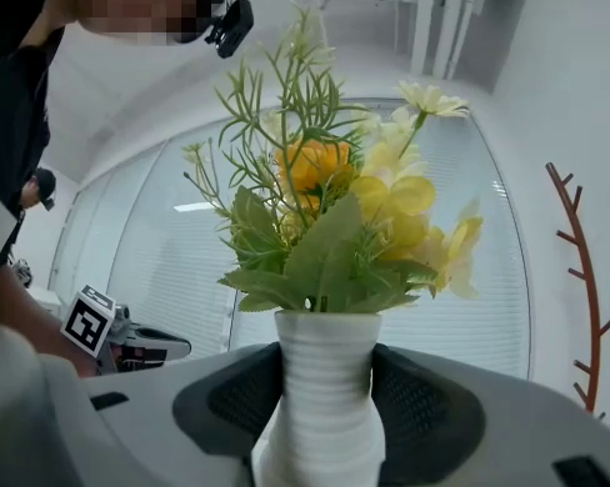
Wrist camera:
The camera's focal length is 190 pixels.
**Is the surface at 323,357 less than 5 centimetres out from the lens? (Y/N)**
N

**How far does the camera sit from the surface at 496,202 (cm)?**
49.4

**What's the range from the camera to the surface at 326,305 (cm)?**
9.3

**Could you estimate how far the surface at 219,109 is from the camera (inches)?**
44.7

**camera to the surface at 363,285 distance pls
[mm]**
90

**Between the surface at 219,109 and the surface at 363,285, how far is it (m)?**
1.558

